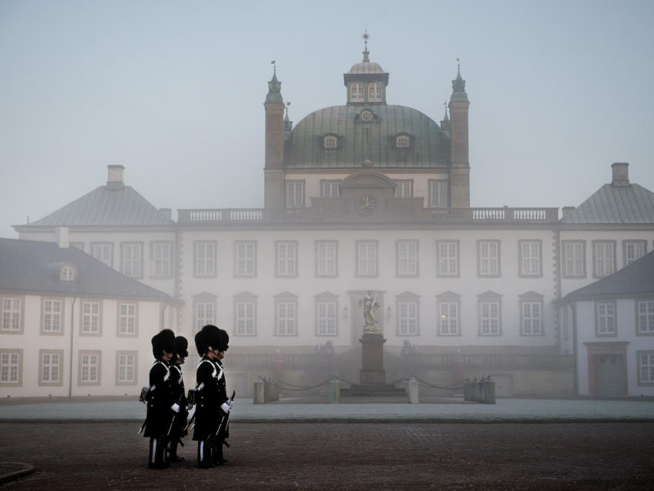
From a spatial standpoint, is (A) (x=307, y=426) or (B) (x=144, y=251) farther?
(B) (x=144, y=251)

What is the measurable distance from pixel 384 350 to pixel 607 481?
39.2 meters

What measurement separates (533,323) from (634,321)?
22.9 ft

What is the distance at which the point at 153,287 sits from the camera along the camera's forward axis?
54937 millimetres

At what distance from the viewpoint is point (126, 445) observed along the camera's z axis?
1872 cm

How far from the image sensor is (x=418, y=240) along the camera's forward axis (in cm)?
5491

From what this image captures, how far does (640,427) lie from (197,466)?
42.4ft

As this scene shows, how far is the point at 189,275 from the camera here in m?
55.5

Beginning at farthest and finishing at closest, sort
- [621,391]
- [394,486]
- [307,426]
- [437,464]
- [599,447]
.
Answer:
[621,391] → [307,426] → [599,447] → [437,464] → [394,486]

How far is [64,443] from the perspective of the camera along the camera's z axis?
62.4 ft

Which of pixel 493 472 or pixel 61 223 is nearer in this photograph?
pixel 493 472

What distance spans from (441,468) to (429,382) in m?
34.3

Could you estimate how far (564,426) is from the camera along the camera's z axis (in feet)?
77.0

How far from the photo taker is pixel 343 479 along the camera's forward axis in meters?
13.0

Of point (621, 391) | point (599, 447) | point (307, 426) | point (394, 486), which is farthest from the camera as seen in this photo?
point (621, 391)

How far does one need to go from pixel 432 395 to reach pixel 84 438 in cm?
2630

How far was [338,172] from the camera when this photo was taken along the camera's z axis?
2447 inches

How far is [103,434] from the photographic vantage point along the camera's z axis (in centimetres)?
2159

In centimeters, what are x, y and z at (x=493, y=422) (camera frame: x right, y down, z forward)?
(434, 459, 2472)

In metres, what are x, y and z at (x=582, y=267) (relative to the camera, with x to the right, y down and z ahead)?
(14.93, 1.26, 55.57)

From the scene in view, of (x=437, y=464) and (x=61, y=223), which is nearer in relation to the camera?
(x=437, y=464)

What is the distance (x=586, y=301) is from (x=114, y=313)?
24816 mm

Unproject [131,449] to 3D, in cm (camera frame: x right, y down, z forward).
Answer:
(-362, 379, 1773)
